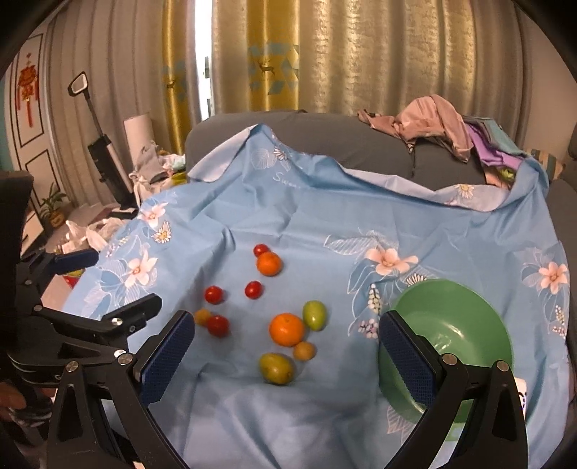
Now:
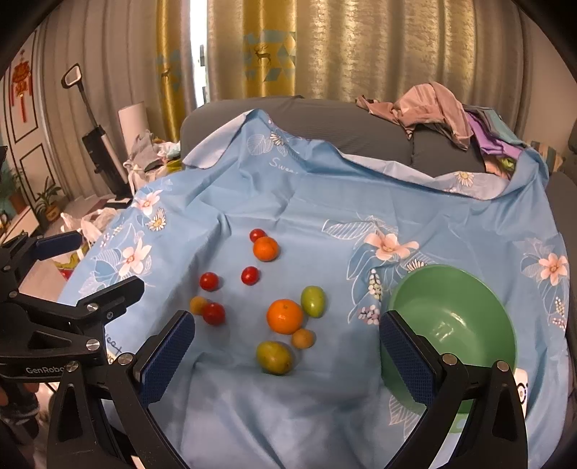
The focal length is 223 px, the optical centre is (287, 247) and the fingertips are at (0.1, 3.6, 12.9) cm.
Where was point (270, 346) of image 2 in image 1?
[272, 358]
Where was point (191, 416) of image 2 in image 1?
[194, 422]
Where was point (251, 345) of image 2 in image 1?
[254, 356]
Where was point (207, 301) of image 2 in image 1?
[211, 314]
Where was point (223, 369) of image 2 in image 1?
[226, 378]
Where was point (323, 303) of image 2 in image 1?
[324, 317]
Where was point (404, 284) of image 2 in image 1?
[403, 297]
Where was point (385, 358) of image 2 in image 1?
[383, 367]
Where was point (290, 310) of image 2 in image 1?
[292, 323]
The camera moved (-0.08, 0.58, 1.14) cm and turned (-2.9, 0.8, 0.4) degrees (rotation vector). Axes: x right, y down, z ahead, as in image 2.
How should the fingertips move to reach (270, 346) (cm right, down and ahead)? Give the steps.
Match in image 1: (272, 358)
Lens distortion: small
Corrected for the turn = (272, 358) rotated by (2.9, -0.8, -0.4) degrees = (270, 344)
Shift in y = 344 − 346 = -2 px, too small to triangulate
Estimated depth ≈ 23.0 cm
Right of the camera ≈ -1.9 cm
Down from the camera ≈ 11.0 cm
From the fingertips = (right, down, depth) − fingertips = (-1.9, 11.0, 23.0) − (0.1, 3.6, 12.9) = (-2.0, 7.4, 10.1) cm
If I closed now, would that point be between the fingertips? no
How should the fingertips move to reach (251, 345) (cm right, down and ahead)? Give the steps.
Match in image 1: (254, 356)
Lens distortion: small
Corrected for the turn = (254, 356) rotated by (2.9, -0.8, -0.4) degrees = (252, 343)
Shift in y = 343 − 345 = -2 px, too small to triangulate
Estimated depth ≈ 25.8 cm
Right of the camera ≈ -4.4 cm
Down from the camera ≈ 12.3 cm
From the fingertips = (right, down, depth) − fingertips = (-4.4, 12.3, 25.8) − (0.1, 3.6, 12.9) = (-4.5, 8.7, 12.9) cm
If I closed now, would that point be between the fingertips? no
